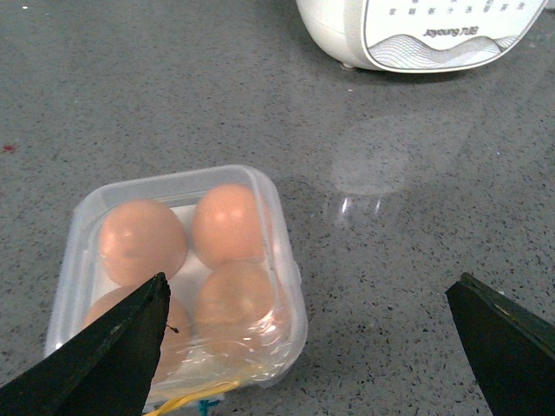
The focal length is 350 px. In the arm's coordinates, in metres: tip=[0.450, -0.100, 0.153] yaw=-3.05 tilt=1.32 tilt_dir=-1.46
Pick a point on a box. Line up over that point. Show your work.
Box: at (206, 368)
Spot straight below the gripper: (302, 353)
Offset right in the image ≈ -0.036 m
Offset up in the image ≈ -0.007 m
Image right, in the arm's axes = (cos(yaw), sin(yaw)) = (cos(-3.05), sin(-3.05)) = (-0.996, -0.091)
Image up, in the arm's axes = (-sin(yaw), cos(yaw)) = (0.091, -0.996)
Move = offset right × image right + offset up × image up = -0.036 × (-0.996, -0.091) + (-0.007) × (0.091, -0.996) = (0.035, 0.010) m
Target = tip + move = (0.450, -0.100) + (0.035, 0.010) = (0.485, -0.090) m
Length of the move = √(0.035² + 0.010²) = 0.036 m
Lined up already (within 0.02 m)? 0.036 ≥ 0.02, so no
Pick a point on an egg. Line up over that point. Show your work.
Egg: at (141, 237)
Spot straight below the gripper: (302, 353)
Offset right in the image ≈ -0.066 m
Offset up in the image ≈ 0.038 m
Image right, in the arm's axes = (cos(yaw), sin(yaw)) = (cos(-3.05), sin(-3.05)) = (-0.996, -0.091)
Image up, in the arm's axes = (-sin(yaw), cos(yaw)) = (0.091, -0.996)
Move = offset right × image right + offset up × image up = -0.066 × (-0.996, -0.091) + 0.038 × (0.091, -0.996) = (0.069, -0.032) m
Target = tip + move = (0.450, -0.100) + (0.069, -0.032) = (0.519, -0.132) m
Length of the move = √(0.069² + (-0.032)²) = 0.076 m
Lined up already (within 0.02 m)? 0.076 ≥ 0.02, so no
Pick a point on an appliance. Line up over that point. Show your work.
Appliance: at (392, 35)
Spot straight below the gripper: (302, 353)
Offset right in the image ≈ 0.081 m
Offset up in the image ≈ 0.234 m
Image right, in the arm's axes = (cos(yaw), sin(yaw)) = (cos(-3.05), sin(-3.05)) = (-0.996, -0.091)
Image up, in the arm's axes = (-sin(yaw), cos(yaw)) = (0.091, -0.996)
Move = offset right × image right + offset up × image up = 0.081 × (-0.996, -0.091) + 0.234 × (0.091, -0.996) = (-0.059, -0.240) m
Target = tip + move = (0.450, -0.100) + (-0.059, -0.240) = (0.391, -0.340) m
Length of the move = √((-0.059)² + (-0.240)²) = 0.247 m
Lined up already (within 0.02 m)? 0.247 ≥ 0.02, so no
